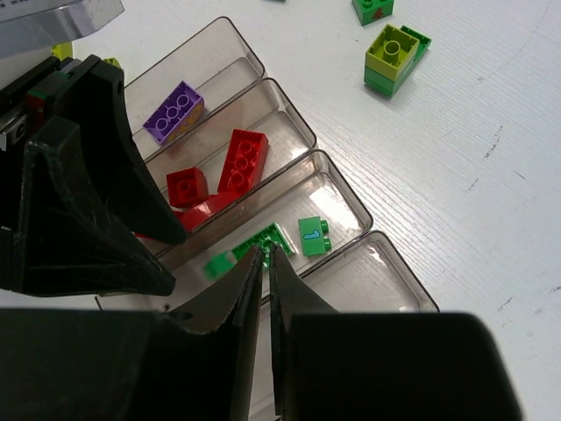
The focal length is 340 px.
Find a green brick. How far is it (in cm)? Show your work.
Location: (312, 227)
Edge pixels: (312, 217), (318, 254)
Apparent size = sqrt((318 - 312)**2 + (254 - 217)**2) = 37 px
True size ~ 3.2 cm
Depth = focal length * true size / apparent size = 340 * 3.2 / 37 = 29.4 cm
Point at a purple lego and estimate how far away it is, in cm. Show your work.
Location: (180, 111)
Edge pixels: (155, 139), (196, 92)
Apparent size = sqrt((196 - 155)**2 + (139 - 92)**2) = 62 px
True size ~ 6.4 cm
Depth = focal length * true size / apparent size = 340 * 6.4 / 62 = 35.1 cm
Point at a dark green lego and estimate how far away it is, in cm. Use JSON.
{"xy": [269, 236], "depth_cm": 31.4}
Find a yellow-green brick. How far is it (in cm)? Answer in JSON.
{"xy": [392, 50], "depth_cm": 29.4}
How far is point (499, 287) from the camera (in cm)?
28.6
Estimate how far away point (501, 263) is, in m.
0.29
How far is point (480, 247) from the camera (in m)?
0.29
